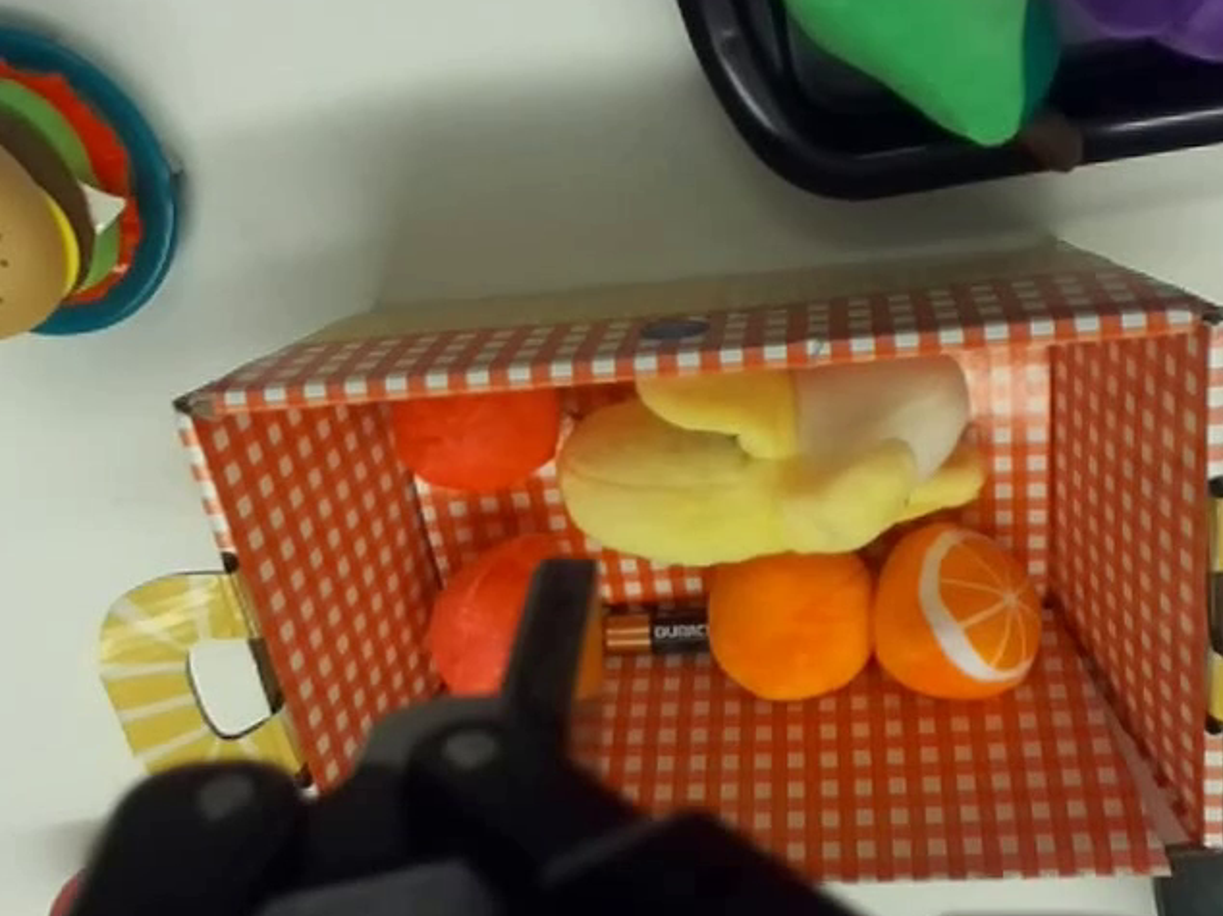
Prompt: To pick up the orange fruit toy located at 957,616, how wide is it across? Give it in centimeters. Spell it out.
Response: Five centimetres

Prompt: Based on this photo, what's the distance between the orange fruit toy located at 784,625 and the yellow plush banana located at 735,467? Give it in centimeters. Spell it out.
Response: Six centimetres

